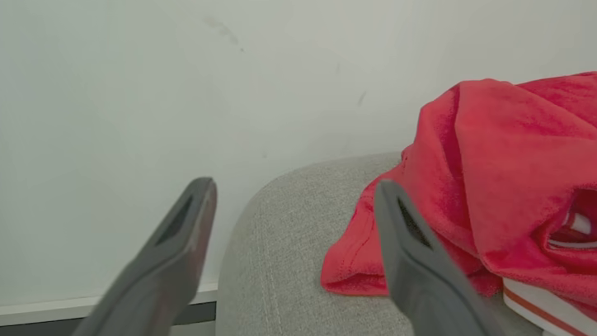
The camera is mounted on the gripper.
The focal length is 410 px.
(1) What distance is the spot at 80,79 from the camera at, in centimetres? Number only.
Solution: 42.1
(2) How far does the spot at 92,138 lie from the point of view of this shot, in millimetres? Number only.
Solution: 454
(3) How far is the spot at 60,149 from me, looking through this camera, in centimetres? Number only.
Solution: 45.3
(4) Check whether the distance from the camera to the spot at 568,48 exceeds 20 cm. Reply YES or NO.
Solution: YES
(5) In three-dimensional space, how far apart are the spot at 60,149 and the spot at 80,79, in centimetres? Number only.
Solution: 8.8
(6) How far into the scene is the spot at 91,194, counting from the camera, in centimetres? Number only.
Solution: 48.7
